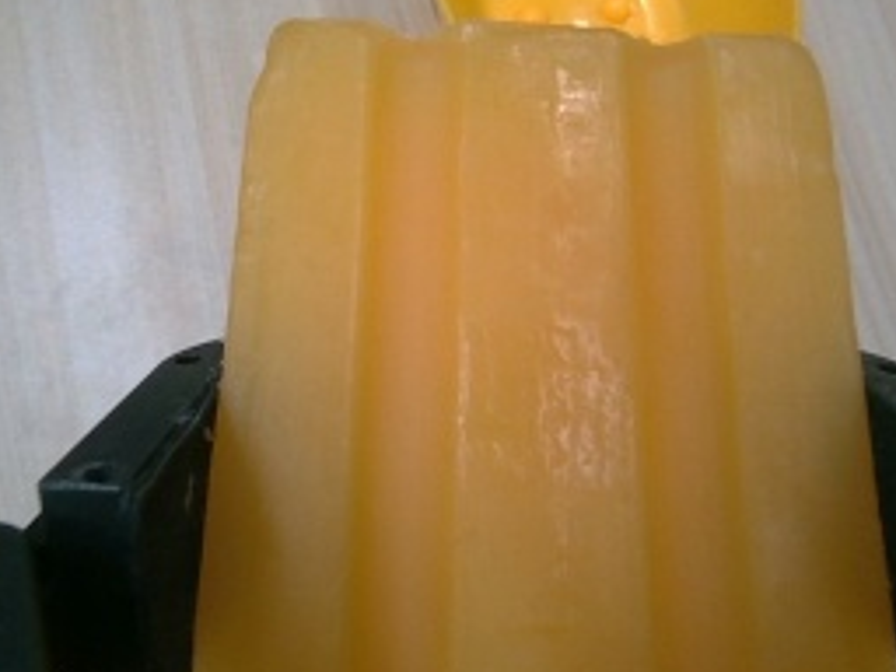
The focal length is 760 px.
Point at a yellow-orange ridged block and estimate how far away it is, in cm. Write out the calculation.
Pixel: (540, 540)
Edge pixels: (225, 385), (859, 385)
Span in the image = 859 - 225 = 634 px
Actual span ≈ 6.4 cm
Depth = focal length · actual span / span in the image = 760 · 6.4 / 634 = 7.7 cm
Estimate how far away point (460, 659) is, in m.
0.07
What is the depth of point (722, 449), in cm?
7.5
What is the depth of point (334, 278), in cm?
7.8
